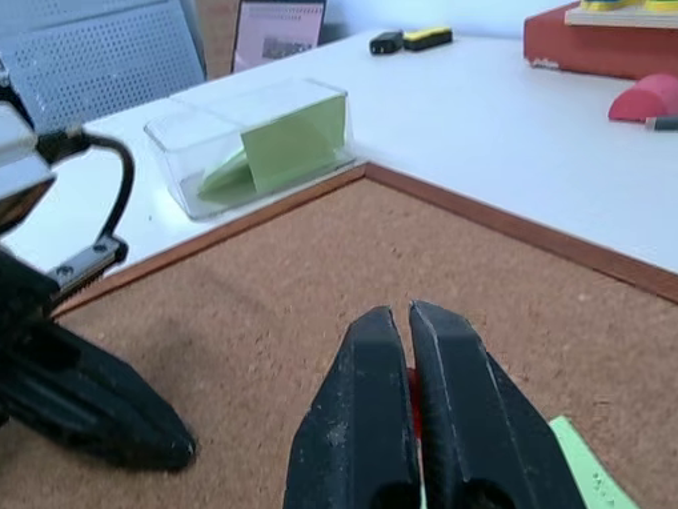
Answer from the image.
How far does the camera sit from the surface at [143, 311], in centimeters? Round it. Roughly 28 centimeters.
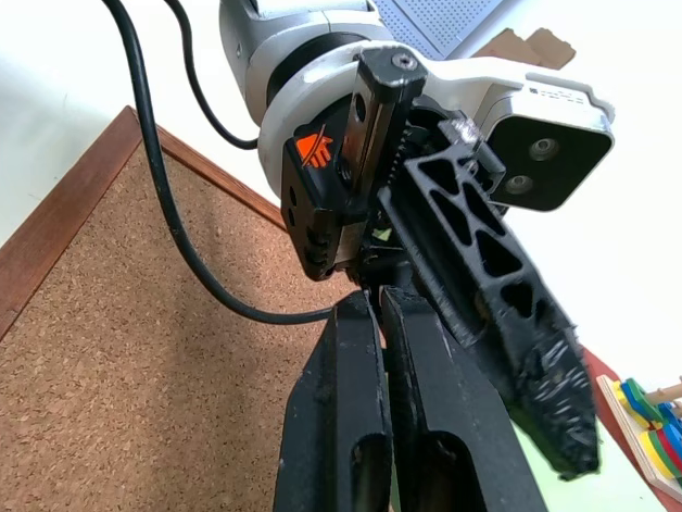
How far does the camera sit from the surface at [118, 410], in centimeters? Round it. Roughly 15 centimeters.
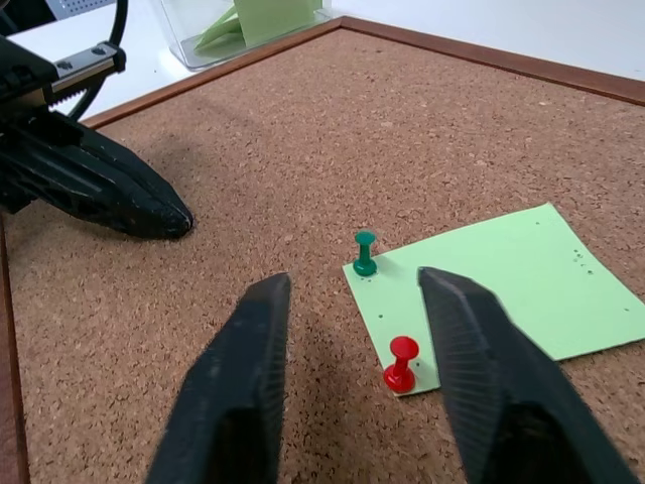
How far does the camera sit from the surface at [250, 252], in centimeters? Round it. Roughly 15 centimeters.
